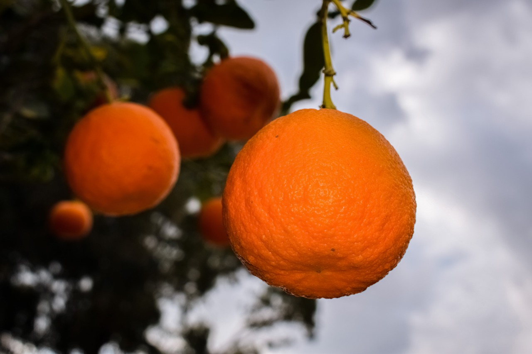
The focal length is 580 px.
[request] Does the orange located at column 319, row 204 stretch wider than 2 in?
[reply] Yes
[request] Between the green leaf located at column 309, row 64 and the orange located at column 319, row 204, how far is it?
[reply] Roughly 5.6 in
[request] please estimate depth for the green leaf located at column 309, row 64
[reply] Roughly 14.2 in
